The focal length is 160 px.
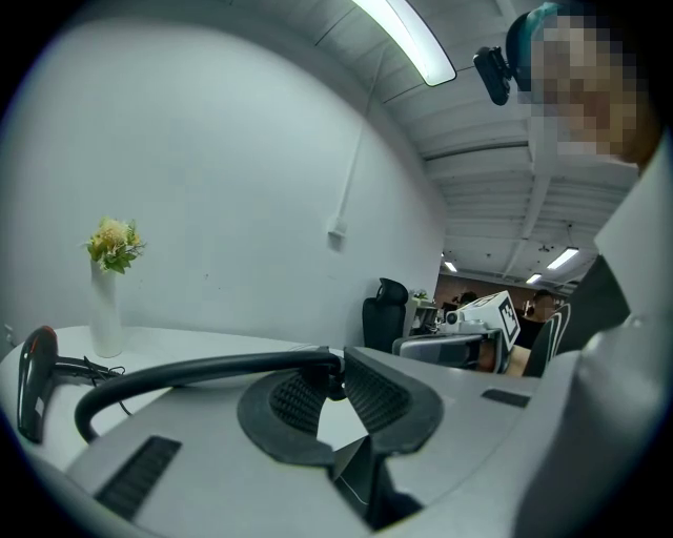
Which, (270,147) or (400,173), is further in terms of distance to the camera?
(400,173)

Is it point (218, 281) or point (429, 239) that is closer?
point (218, 281)

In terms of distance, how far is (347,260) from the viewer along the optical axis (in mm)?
912

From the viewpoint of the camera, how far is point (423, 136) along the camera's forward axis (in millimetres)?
1190

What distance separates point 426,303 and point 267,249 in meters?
1.553

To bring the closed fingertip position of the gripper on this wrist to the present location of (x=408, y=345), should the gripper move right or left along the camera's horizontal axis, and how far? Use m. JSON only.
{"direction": "right", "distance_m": 0.066}

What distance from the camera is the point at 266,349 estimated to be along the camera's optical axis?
0.545m

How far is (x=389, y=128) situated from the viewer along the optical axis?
1.046 meters

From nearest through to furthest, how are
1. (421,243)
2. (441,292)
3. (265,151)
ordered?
(265,151) → (421,243) → (441,292)

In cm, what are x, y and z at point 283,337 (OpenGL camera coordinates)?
(-25.7, -33.9, -71.7)

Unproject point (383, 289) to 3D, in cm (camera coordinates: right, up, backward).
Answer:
(28.9, -12.9, -94.7)

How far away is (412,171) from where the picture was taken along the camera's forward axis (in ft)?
4.279

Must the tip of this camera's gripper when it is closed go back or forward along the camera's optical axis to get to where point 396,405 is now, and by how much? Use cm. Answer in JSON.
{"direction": "back", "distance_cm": 5.5}

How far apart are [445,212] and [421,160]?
970mm

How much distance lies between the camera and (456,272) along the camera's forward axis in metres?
3.838

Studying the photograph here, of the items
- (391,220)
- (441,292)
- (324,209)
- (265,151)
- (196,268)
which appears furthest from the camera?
(441,292)

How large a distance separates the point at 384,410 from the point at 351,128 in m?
1.224

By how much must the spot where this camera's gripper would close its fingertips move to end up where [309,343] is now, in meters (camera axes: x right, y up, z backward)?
(-0.153, -0.356, -0.707)

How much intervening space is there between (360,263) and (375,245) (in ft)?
0.628

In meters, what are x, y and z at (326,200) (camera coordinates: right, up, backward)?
(-0.050, 0.353, -0.778)

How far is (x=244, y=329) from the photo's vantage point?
60.1 cm

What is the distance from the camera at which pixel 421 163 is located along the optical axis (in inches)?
55.80

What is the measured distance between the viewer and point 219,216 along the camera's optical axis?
501 mm

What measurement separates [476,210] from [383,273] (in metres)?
2.126

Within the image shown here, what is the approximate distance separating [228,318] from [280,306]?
0.228 metres

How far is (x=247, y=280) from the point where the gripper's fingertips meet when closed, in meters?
0.611
